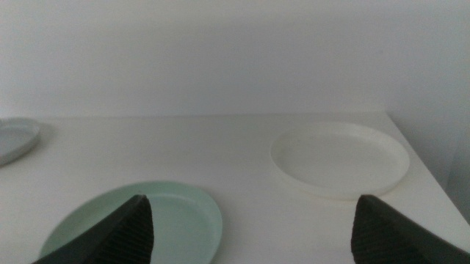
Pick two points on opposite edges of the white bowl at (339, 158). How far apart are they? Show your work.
Actual span ≈ 18.8 cm
Edges: (270, 155), (409, 165)
Span in pixels = √((409 − 270)² + (165 − 155)²) = 139 px
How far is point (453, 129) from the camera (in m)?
0.637
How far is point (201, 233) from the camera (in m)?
0.370
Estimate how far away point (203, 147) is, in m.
0.546
